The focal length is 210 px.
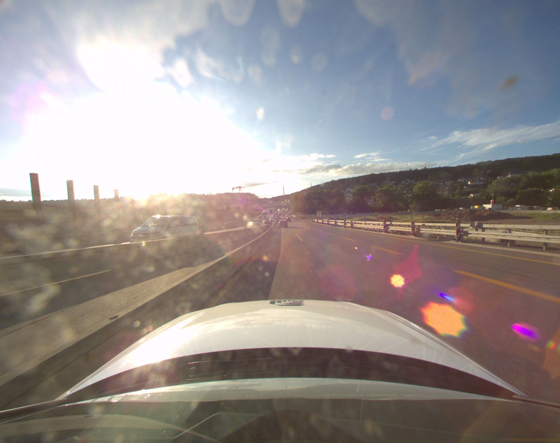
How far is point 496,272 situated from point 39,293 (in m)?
11.2

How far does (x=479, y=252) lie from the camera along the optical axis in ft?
29.6

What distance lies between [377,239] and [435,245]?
13.0 ft

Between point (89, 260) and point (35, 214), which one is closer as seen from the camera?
point (89, 260)

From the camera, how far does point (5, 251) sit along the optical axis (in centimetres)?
1139

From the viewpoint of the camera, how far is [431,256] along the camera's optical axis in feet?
26.8

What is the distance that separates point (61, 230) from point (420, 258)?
30.1 m

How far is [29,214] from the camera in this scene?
18126 mm

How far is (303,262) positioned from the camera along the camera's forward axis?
7631 mm

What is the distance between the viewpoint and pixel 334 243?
13.7 metres

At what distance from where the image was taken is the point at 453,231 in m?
13.3

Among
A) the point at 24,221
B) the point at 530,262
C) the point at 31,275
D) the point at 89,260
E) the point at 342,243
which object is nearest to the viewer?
the point at 31,275

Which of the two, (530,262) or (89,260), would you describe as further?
(530,262)

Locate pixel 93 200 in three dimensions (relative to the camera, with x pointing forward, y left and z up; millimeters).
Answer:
(24854, 22555, 2261)

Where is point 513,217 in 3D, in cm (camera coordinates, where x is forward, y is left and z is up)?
(6949, -7616, 97)

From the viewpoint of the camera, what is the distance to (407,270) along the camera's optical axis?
617 cm

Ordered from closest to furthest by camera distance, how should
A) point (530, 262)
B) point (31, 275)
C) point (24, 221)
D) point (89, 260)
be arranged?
point (31, 275) → point (89, 260) → point (530, 262) → point (24, 221)

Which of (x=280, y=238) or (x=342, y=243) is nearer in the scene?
(x=342, y=243)

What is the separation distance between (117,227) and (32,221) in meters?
9.76

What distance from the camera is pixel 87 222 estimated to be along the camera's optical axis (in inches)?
928

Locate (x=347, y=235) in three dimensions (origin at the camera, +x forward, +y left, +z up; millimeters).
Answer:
(19157, -5844, -1400)

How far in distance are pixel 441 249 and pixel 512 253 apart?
2.34 m

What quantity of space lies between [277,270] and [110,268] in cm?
533
